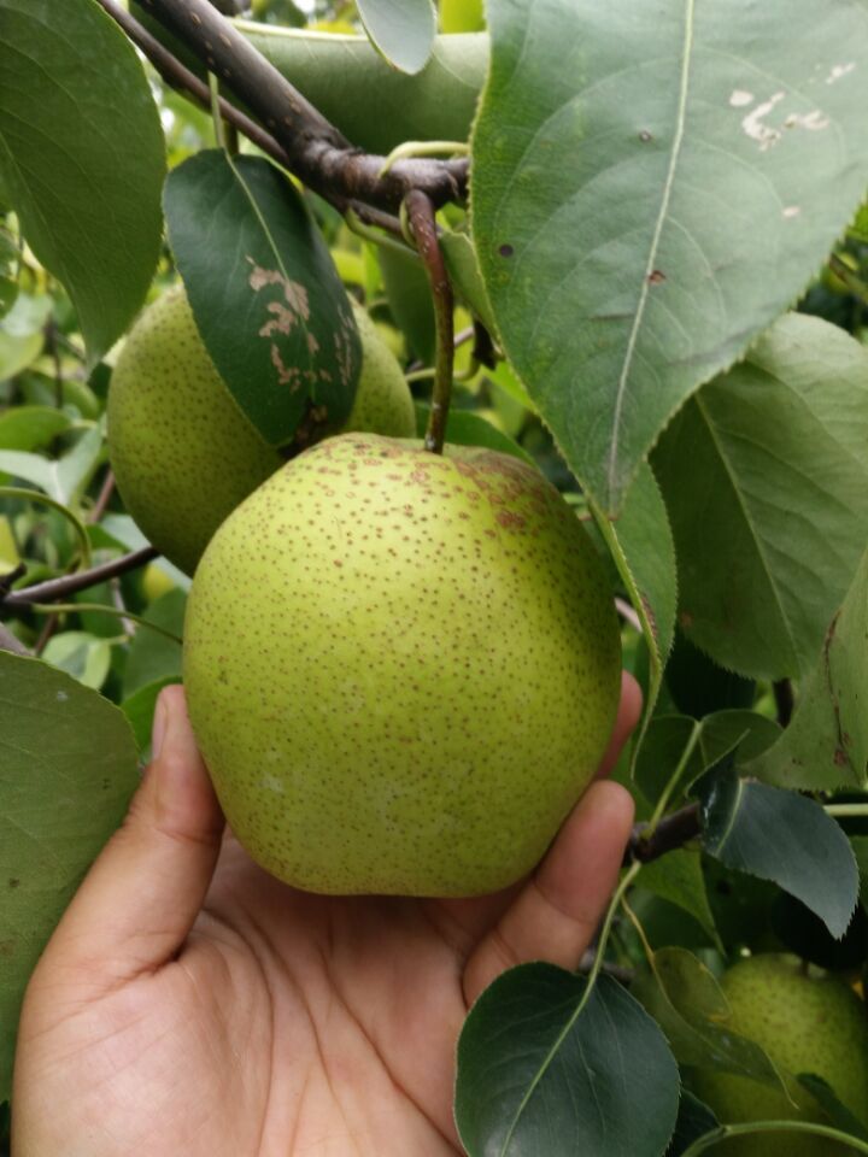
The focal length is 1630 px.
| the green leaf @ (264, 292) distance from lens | 35.8 cm |
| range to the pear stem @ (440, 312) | 33.4 cm |
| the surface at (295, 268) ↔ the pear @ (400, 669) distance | 10.8 cm |
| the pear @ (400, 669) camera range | 31.1 cm |
